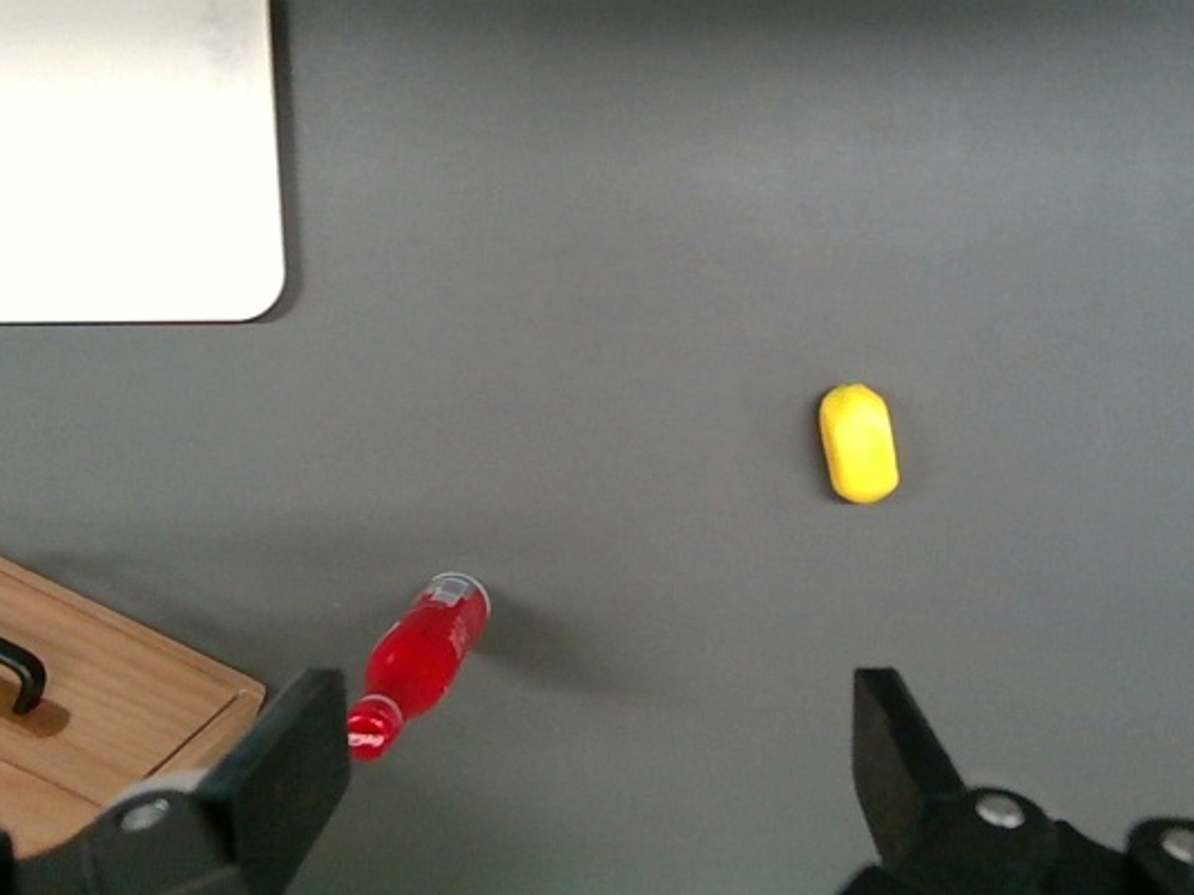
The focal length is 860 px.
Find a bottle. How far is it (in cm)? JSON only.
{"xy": [422, 657], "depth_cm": 51.3}
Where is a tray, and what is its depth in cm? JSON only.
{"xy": [88, 119], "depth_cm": 59.2}
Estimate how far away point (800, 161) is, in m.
0.586
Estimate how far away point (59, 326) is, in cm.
61.4
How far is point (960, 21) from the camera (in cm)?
57.1
